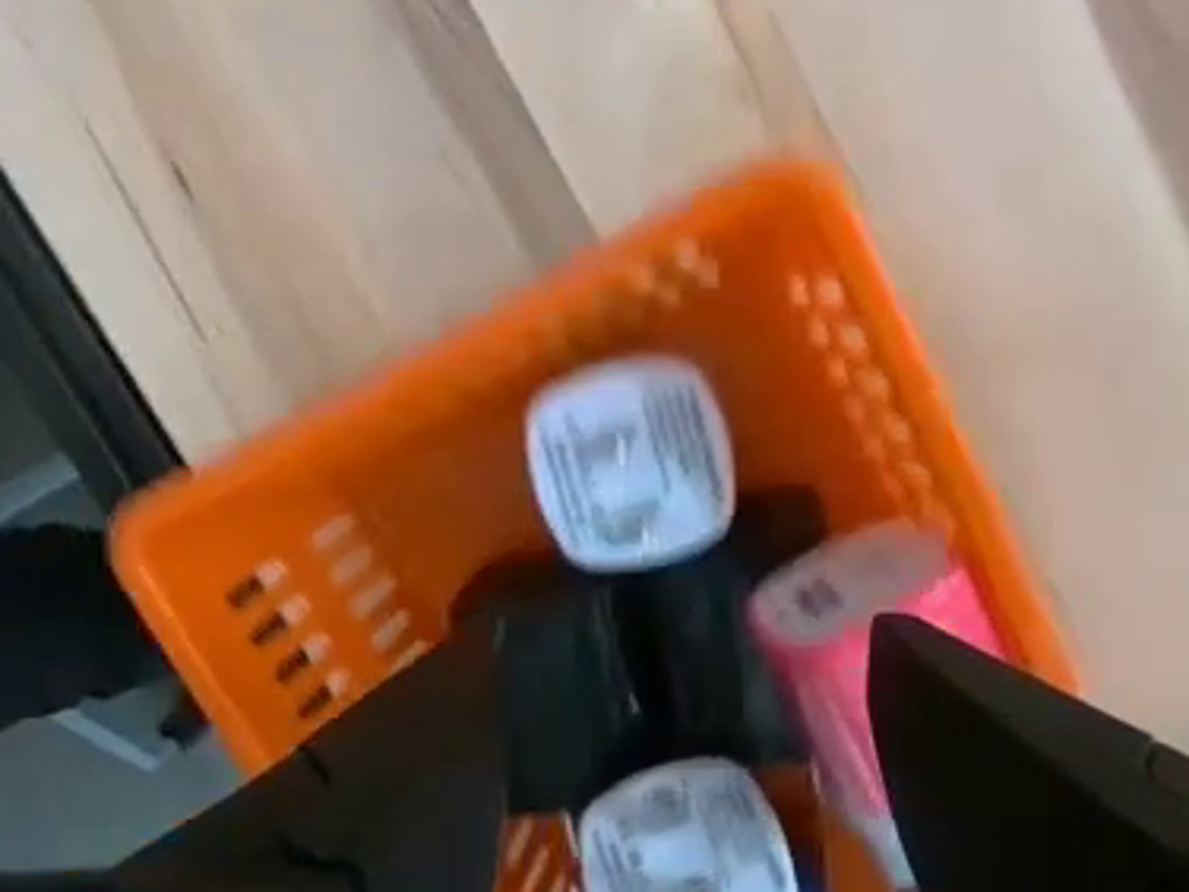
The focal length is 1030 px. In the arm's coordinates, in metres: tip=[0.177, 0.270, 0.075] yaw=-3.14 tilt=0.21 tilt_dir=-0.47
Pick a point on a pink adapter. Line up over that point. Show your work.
Pink adapter: at (845, 612)
Going straight down, the gripper lands at: (752, 499)
Offset right in the image: about 0.015 m
Offset up in the image: about -0.009 m
Image right, in the arm's axes = (cos(yaw), sin(yaw)) = (cos(-3.14), sin(-3.14)) = (-1.000, -0.002)
Image up, in the arm's axes = (-sin(yaw), cos(yaw)) = (0.002, -1.000)
Move = offset right * image right + offset up * image up = 0.015 * (-1.000, -0.002) + (-0.009) * (0.002, -1.000) = (-0.015, 0.009) m
Target = tip + move = (0.177, 0.270) + (-0.015, 0.009) = (0.162, 0.279) m
Length of the move = sqrt((-0.015)^2 + 0.009^2) = 0.017 m
Lined up before the move (within 0.02 m)? 0.017 < 0.02, so yes
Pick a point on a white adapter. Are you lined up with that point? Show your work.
White adapter: at (630, 460)
Going straight down, the gripper lands at: (752, 499)
Offset right in the image: about -0.017 m
Offset up in the image: about 0.009 m
Image right, in the arm's axes = (cos(yaw), sin(yaw)) = (cos(-3.14), sin(-3.14)) = (-1.000, -0.002)
Image up, in the arm's axes = (-sin(yaw), cos(yaw)) = (0.002, -1.000)
Move = offset right * image right + offset up * image up = -0.017 * (-1.000, -0.002) + 0.009 * (0.002, -1.000) = (0.017, -0.009) m
Target = tip + move = (0.177, 0.270) + (0.017, -0.009) = (0.194, 0.261) m
Length of the move = sqrt(0.017^2 + (-0.009)^2) = 0.019 m
Lined up (within 0.02 m)? 0.019 < 0.02, so yes
